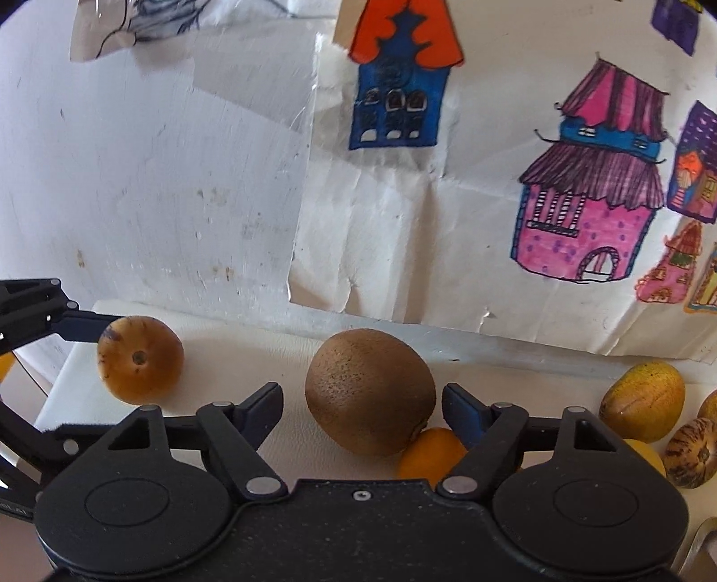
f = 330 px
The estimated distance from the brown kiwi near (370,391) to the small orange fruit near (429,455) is 42 millimetres.
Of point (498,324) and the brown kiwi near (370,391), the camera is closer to the brown kiwi near (370,391).
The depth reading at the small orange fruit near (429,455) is 128 millimetres.
